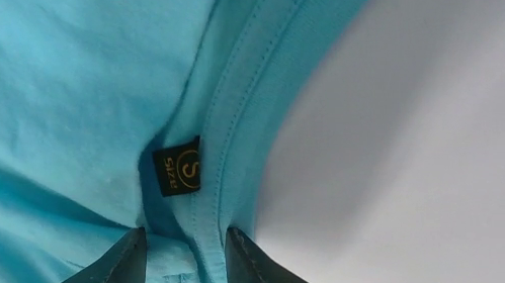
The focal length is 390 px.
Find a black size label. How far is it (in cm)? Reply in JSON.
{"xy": [177, 167], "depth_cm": 13.3}
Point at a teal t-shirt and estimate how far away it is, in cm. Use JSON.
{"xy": [9, 100], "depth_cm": 12.1}
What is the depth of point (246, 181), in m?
0.136
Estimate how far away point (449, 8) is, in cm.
10.2
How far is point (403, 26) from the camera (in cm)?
10.7
